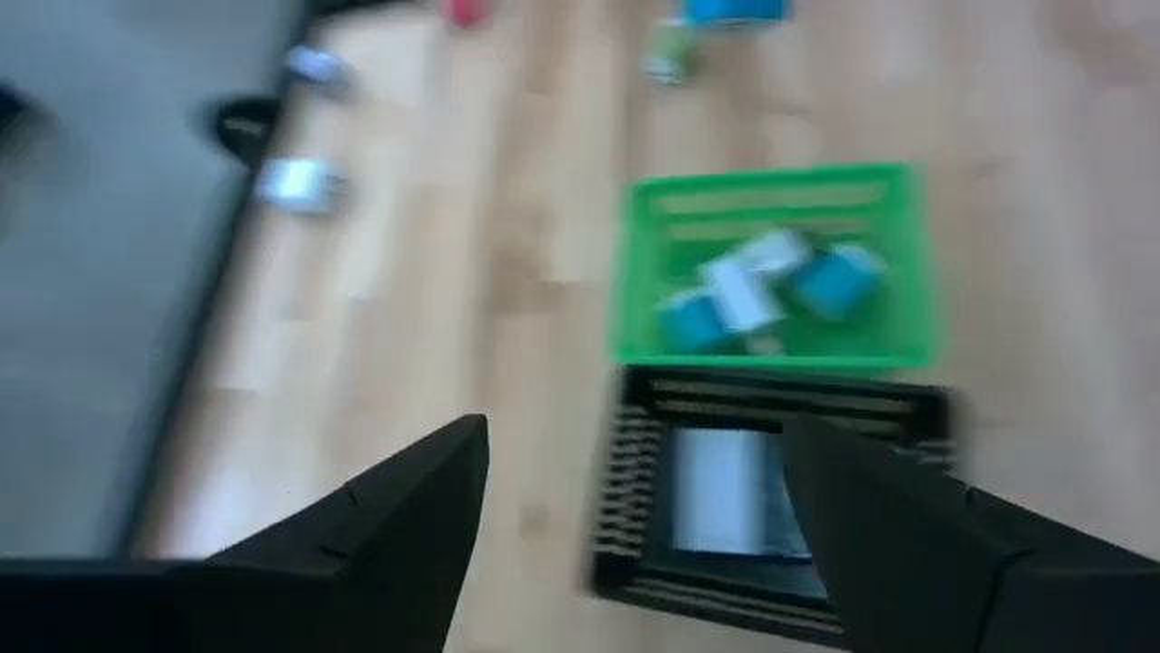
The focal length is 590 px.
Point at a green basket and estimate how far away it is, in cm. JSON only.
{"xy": [843, 202], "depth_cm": 32.7}
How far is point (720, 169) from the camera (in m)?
0.40
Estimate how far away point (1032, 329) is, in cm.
30.6
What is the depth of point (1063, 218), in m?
0.32
